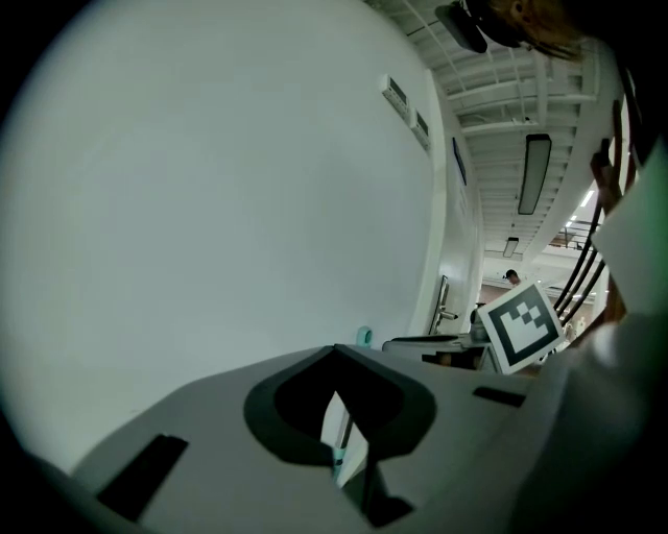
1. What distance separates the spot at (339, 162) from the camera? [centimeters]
17.0 cm
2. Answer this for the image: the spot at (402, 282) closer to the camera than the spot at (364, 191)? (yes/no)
no
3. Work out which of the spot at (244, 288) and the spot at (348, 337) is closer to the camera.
the spot at (244, 288)
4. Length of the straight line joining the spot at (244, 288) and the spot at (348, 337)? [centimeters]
15.5 cm
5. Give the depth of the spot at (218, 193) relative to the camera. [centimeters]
10.2 cm
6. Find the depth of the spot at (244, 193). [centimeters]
11.5 cm
